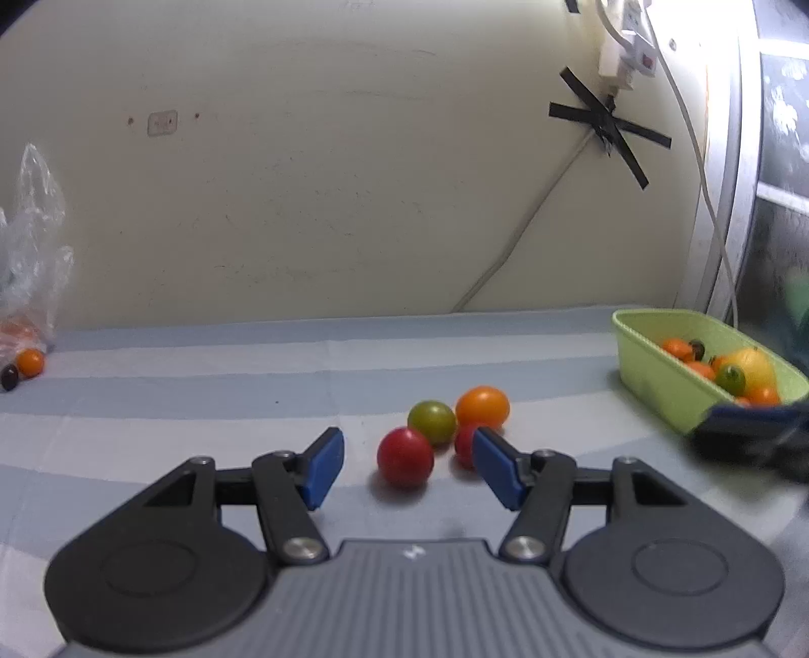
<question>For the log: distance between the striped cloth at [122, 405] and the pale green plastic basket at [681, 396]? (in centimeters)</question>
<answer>Around 40.6 centimeters.</answer>
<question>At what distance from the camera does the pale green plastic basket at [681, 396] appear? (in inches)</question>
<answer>The pale green plastic basket at [681, 396] sits about 8.5 inches away.</answer>
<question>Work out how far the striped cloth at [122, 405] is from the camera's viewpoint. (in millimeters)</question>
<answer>Somewhere near 214 millimeters.</answer>
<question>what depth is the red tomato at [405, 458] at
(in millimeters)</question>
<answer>I'd say 174 millimeters.</answer>
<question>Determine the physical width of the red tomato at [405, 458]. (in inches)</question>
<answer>That'd be about 1.1 inches.</answer>
